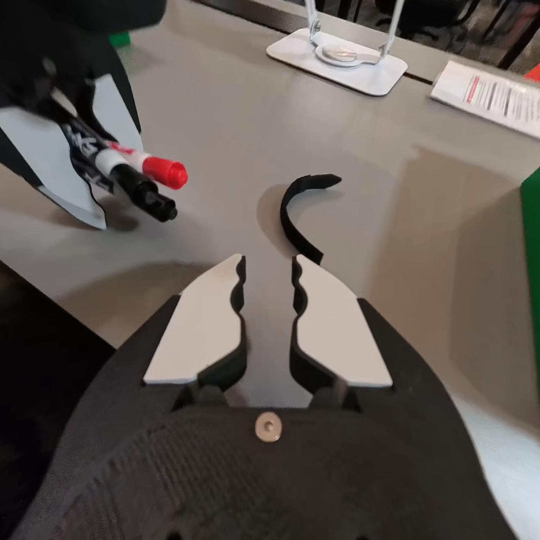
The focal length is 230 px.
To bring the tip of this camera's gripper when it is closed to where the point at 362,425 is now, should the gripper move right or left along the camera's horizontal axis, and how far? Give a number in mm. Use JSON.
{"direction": "right", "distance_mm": 21}

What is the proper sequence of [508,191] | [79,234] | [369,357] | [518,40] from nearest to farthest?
[369,357] → [79,234] → [508,191] → [518,40]

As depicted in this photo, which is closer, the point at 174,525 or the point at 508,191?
the point at 174,525

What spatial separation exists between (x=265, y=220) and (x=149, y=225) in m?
0.108

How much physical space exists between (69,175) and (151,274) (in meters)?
0.084

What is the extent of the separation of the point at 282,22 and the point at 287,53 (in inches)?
6.28

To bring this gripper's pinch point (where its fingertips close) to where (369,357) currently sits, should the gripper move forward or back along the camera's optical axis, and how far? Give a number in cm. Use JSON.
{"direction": "back", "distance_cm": 7.5}

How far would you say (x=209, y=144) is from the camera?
0.270 metres

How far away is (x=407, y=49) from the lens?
46.3 centimetres

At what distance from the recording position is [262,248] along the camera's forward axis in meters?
0.207

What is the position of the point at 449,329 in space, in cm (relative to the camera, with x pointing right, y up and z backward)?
(14.8, -4.9, -18.6)

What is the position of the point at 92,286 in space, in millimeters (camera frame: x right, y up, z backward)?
(-138, -13, -175)

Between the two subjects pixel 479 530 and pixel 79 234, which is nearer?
pixel 479 530

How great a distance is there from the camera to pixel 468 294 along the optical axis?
20.3 cm

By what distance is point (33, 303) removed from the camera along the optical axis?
0.674 feet

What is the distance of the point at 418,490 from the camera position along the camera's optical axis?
0.138 feet

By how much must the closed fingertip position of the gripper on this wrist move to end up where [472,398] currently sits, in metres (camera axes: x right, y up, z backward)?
(0.146, -0.099, -0.017)

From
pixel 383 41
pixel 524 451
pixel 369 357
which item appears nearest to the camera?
pixel 369 357

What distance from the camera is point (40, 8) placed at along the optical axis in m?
0.113

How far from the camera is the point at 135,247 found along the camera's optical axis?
0.639 ft

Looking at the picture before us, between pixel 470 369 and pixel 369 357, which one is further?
pixel 470 369

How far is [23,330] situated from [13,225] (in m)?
0.097

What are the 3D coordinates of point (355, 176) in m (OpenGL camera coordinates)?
(0.100, 0.109, -0.265)

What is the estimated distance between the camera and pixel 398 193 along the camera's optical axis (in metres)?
0.257

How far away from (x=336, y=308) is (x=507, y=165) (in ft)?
1.280

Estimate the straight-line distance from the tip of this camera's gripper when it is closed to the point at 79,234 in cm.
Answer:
17.4

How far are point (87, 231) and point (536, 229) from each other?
0.431 meters
